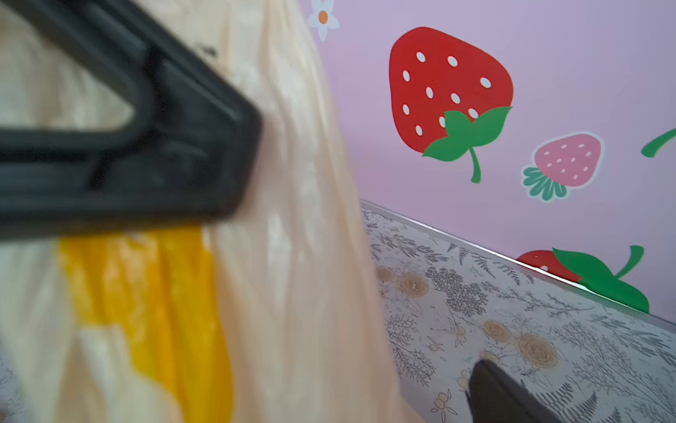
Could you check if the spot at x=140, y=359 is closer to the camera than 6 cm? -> yes
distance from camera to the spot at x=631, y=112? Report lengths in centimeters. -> Estimated at 39.2 cm.
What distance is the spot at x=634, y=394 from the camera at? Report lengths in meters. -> Close to 0.376 m.
